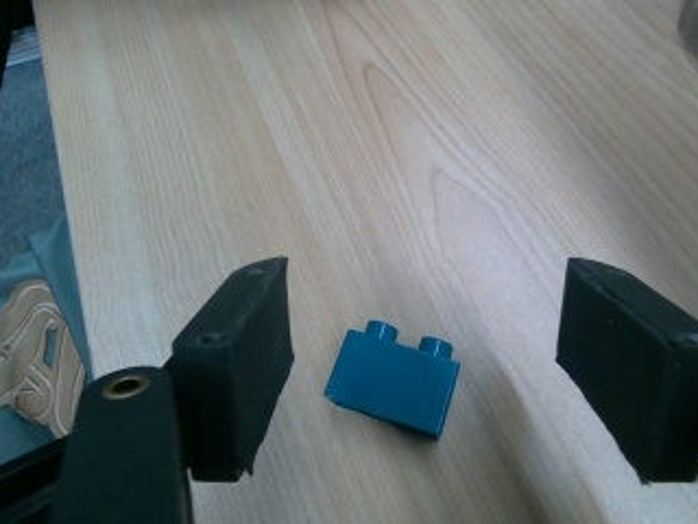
The actual distance between the blue brick located at (393, 378) and point (524, 354) is close to 0.041 meters.
The blue brick located at (393, 378) lies at roughly 0.122 meters from the camera.
The distance from the camera to the table located at (384, 140) is 0.174 meters.
Point (524, 354) sits 0.134 meters from the camera.
